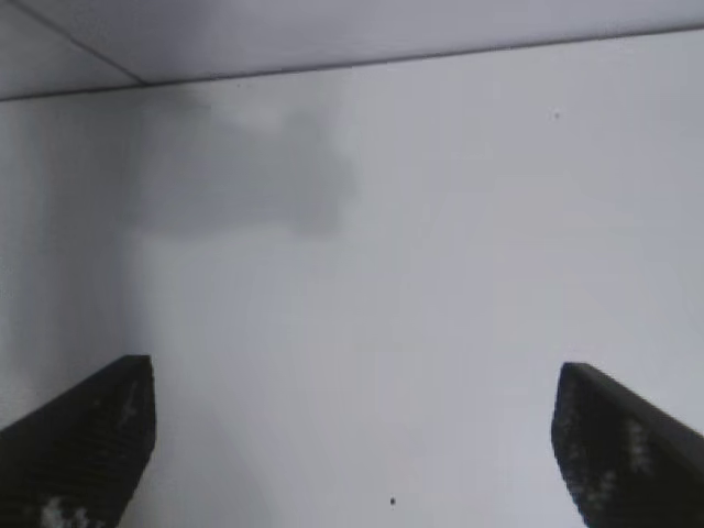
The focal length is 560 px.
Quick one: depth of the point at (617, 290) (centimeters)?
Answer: 29.3
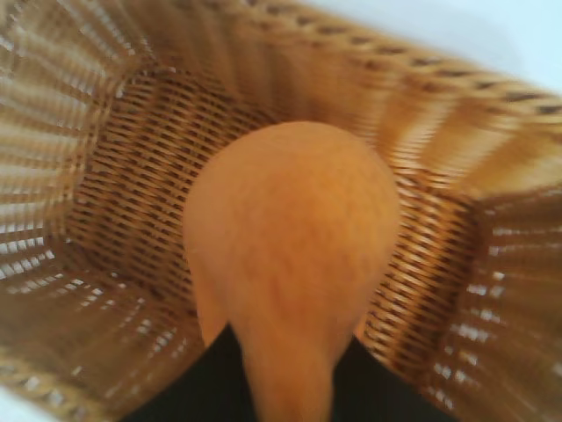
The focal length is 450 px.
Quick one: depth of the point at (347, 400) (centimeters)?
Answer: 7.0
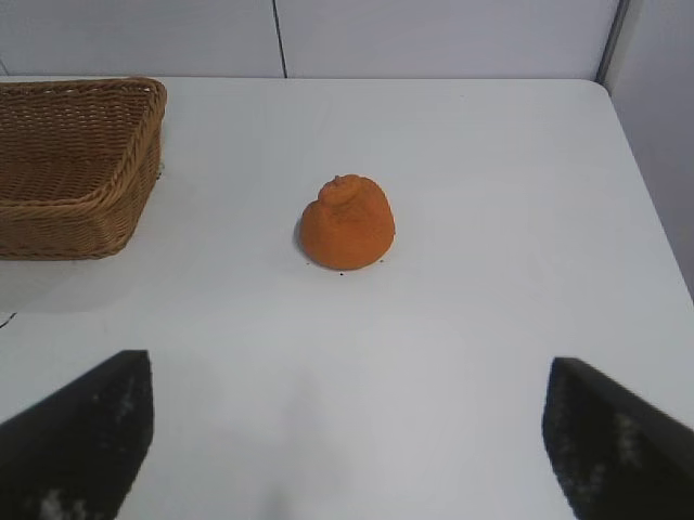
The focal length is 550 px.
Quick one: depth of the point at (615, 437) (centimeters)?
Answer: 9.5
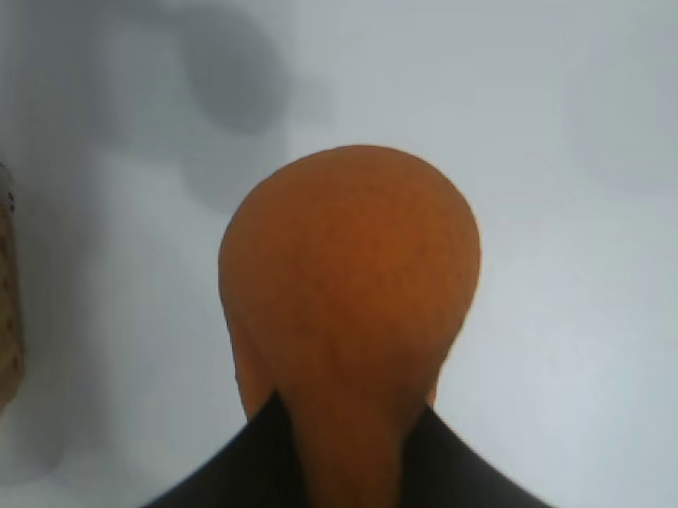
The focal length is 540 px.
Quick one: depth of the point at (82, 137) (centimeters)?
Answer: 32.6
